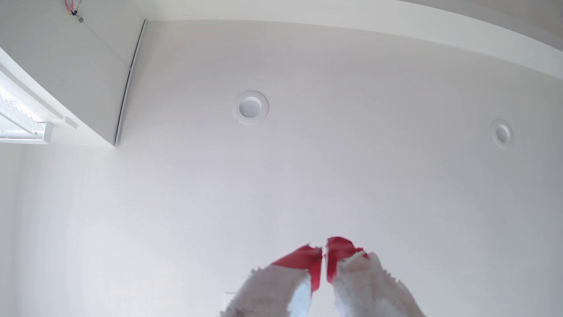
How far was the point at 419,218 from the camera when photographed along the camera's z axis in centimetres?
88.0

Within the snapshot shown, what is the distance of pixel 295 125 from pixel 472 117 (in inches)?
19.20

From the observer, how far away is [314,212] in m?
0.880

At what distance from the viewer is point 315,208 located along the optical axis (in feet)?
2.893

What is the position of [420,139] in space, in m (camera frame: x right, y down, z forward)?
(0.347, -0.049, 0.927)

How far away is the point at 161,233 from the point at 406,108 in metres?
0.676

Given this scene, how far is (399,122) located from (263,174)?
359 mm

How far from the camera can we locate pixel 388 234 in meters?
0.869

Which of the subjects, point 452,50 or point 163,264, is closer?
point 163,264

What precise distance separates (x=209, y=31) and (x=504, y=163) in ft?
2.902

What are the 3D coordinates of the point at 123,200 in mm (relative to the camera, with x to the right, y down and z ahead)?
(-389, 100, 882)

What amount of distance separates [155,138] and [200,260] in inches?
12.38

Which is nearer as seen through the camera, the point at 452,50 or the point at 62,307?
the point at 62,307

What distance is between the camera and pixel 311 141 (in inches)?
36.17

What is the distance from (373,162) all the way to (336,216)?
0.158 metres

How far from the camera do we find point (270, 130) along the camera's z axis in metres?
0.924

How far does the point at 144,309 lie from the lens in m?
0.817

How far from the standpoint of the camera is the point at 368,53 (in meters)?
0.980

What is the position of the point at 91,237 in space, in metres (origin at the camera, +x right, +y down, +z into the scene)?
(-0.483, 0.196, 0.859)

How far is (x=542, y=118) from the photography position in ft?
3.150
